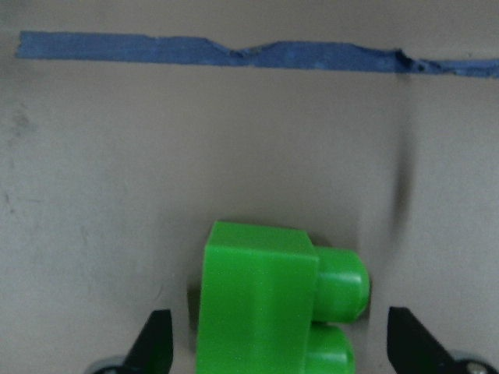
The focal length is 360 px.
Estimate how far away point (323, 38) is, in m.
0.14
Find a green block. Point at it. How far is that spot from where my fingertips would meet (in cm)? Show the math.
Where the fingertips would meet: at (277, 317), depth ≈ 16.0 cm
Green block: at (269, 280), depth ≈ 11.8 cm
Forward = object depth - fingertip depth = 11.8 - 16.0 = -4.2 cm
Right of the fingertips ≈ -0.6 cm
Down from the fingertips ≈ -2.7 cm
Distance = √(forward² + right² + down²) = √((-4.2)² + (-0.6)² + (-2.7)²) = 5.0 cm
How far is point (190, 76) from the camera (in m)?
0.14
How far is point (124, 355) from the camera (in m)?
0.16
